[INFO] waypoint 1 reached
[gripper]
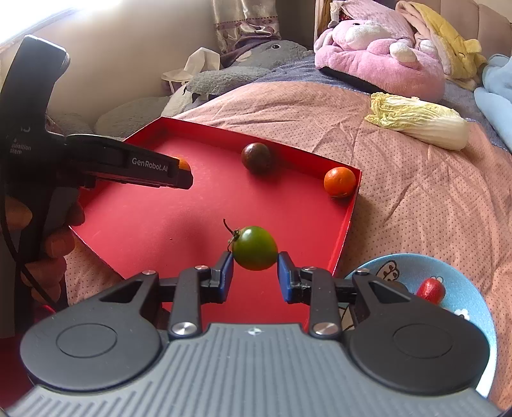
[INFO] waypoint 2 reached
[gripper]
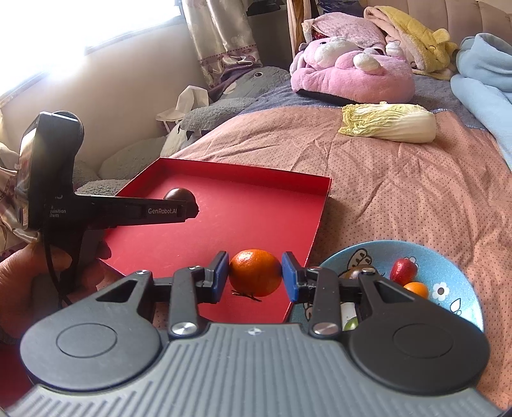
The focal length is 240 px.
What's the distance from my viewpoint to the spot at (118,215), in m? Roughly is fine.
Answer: 0.15
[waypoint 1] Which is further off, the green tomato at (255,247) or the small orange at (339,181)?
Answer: small orange
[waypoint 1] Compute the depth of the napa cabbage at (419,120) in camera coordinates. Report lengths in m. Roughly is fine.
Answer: 0.33
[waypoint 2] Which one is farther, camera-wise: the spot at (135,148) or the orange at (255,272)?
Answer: spot at (135,148)
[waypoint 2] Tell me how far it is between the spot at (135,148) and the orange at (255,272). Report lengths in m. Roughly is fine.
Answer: 1.18
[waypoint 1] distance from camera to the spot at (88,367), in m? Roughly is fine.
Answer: 0.03
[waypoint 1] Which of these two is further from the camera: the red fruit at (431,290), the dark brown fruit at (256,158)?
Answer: dark brown fruit
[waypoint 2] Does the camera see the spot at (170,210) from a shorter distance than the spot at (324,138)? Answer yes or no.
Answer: yes
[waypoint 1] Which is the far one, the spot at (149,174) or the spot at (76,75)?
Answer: spot at (76,75)
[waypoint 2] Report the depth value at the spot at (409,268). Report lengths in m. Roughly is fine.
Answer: 0.20
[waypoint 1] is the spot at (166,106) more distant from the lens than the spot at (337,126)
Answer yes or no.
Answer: yes
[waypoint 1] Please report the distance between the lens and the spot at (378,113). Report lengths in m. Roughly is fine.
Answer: 0.39
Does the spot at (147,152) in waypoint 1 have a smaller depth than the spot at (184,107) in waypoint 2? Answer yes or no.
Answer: yes
